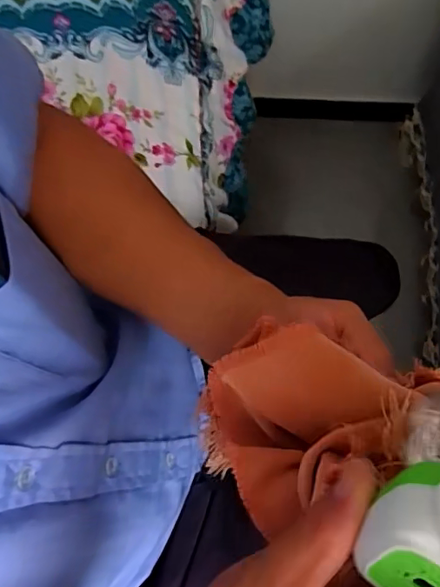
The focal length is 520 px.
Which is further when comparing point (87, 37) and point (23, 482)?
point (87, 37)

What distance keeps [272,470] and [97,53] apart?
68.3 centimetres

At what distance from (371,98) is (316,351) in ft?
3.556

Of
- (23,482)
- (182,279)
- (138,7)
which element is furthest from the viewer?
(138,7)

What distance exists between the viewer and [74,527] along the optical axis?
0.319 metres

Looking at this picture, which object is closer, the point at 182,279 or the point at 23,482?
the point at 23,482

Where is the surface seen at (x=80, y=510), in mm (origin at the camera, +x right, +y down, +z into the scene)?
(-77, 129, 321)

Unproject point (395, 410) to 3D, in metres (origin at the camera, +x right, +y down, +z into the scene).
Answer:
(0.086, 0.056, 0.235)

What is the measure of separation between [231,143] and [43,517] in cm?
62.4

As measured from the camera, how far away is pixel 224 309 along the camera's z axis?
34.1 cm

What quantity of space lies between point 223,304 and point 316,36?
0.952 metres

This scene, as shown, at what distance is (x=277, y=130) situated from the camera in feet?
4.326

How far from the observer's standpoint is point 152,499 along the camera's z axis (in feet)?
1.304

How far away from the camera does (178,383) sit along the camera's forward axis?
478 millimetres

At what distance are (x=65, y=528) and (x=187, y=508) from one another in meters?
0.231

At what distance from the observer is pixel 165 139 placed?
70.6cm

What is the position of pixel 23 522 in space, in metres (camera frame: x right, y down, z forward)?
(-0.094, 0.116, 0.278)

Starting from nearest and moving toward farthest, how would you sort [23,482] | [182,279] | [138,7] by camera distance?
[23,482]
[182,279]
[138,7]

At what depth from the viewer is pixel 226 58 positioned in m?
0.753

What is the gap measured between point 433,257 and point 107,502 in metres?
0.785

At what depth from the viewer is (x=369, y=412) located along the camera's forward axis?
238mm

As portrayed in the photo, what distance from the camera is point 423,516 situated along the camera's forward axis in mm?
162
